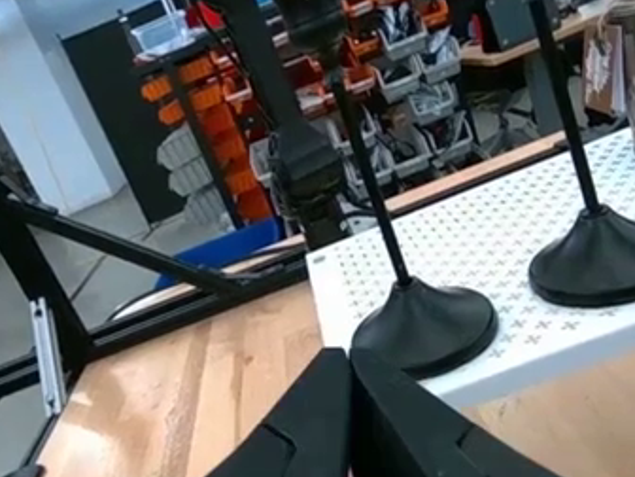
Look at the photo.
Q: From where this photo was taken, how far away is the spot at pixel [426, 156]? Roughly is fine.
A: Roughly 238 cm from the viewpoint.
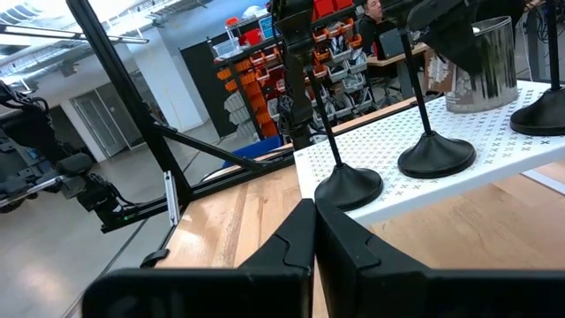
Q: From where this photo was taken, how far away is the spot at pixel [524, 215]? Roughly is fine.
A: Roughly 35 cm from the viewpoint.
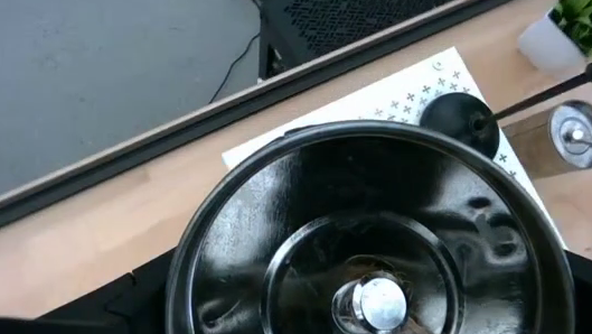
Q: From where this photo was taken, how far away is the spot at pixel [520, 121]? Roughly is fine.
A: Roughly 42 cm from the viewpoint.
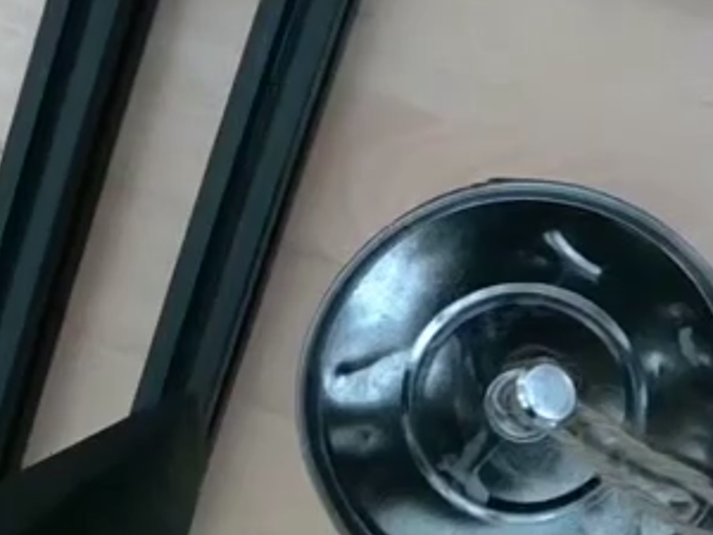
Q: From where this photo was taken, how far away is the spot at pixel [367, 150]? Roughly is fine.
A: Roughly 22 cm from the viewpoint.
